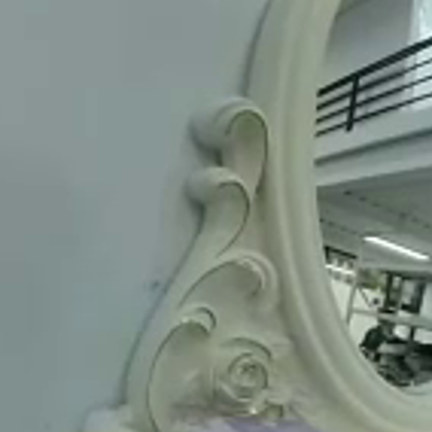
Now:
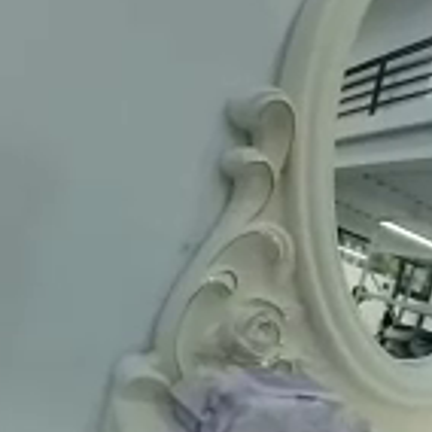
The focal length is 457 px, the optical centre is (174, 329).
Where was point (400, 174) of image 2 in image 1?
[381, 189]
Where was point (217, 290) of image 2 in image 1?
[193, 331]
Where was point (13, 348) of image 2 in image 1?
out of view
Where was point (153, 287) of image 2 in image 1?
[121, 332]
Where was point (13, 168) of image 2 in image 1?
out of view
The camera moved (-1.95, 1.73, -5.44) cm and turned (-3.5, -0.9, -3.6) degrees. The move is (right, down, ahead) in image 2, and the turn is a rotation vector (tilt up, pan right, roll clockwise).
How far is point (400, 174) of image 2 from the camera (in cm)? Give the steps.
Same point in image 1: (381, 189)
Lens distortion: too large to triangulate
Estimated depth ≈ 427.1 cm
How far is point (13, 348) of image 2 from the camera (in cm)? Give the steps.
Same point in image 1: out of view, so can't triangulate
Estimated depth ≈ 43.2 cm
